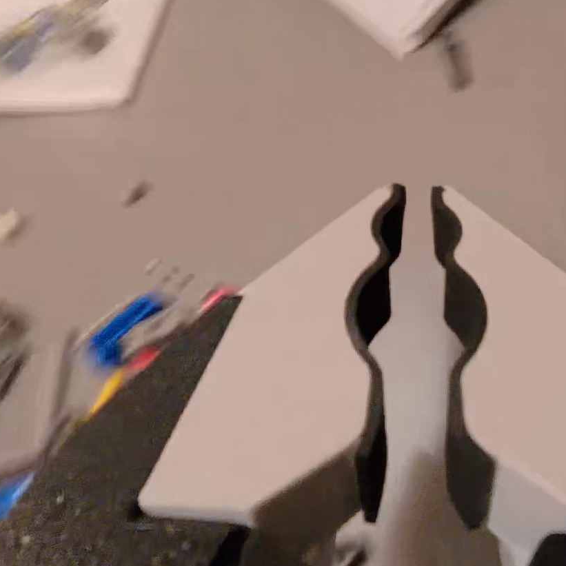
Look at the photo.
Pixel <92, 31> vs pixel <91, 217>: is the first one nearer the camera?
Answer:
nope
Let me know the depth of pixel <223, 431>.
Answer:
0.078 m
Report the depth value at pixel <395, 170>.
Answer:
0.200 m
